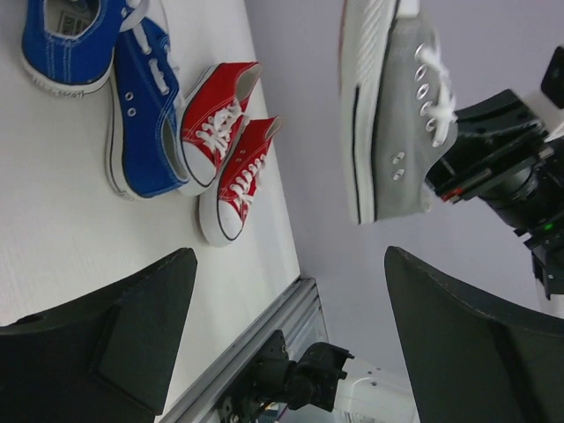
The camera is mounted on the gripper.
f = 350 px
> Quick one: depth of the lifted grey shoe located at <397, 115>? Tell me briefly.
The distance from the camera to the lifted grey shoe located at <397, 115> is 0.237 meters.
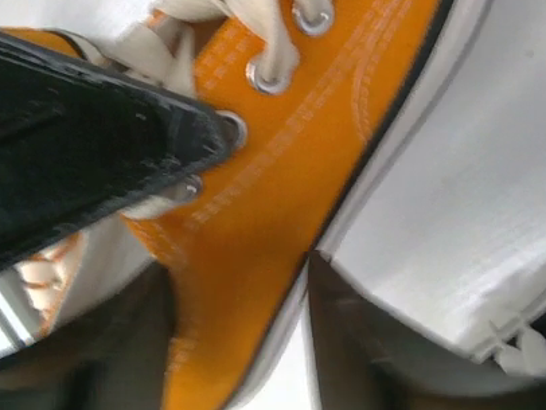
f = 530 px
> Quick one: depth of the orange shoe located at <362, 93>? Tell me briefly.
The distance from the camera to the orange shoe located at <362, 93> is 0.131 meters.
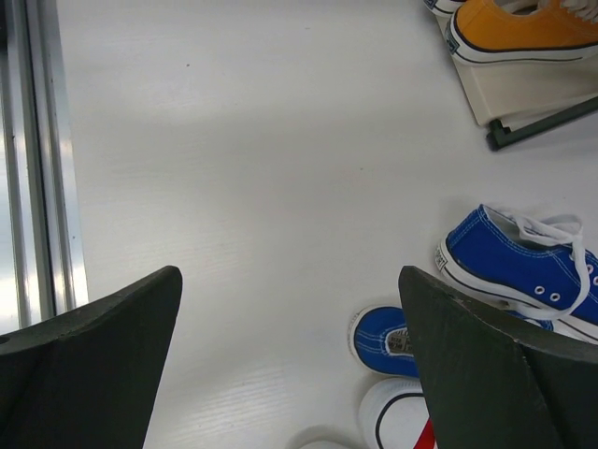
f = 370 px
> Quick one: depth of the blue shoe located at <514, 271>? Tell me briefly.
The distance from the camera to the blue shoe located at <514, 271> is 0.340 meters.
